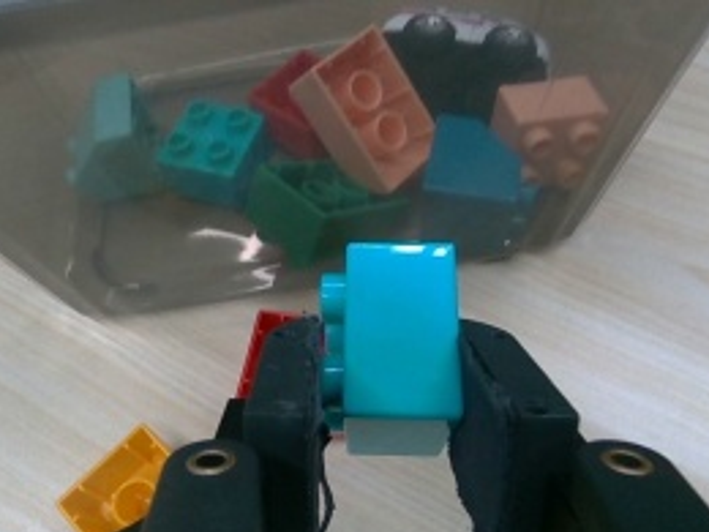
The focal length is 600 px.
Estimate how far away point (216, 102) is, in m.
0.123
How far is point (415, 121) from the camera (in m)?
0.138
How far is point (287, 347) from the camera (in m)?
0.092
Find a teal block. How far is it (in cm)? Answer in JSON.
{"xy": [113, 173], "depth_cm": 13.9}
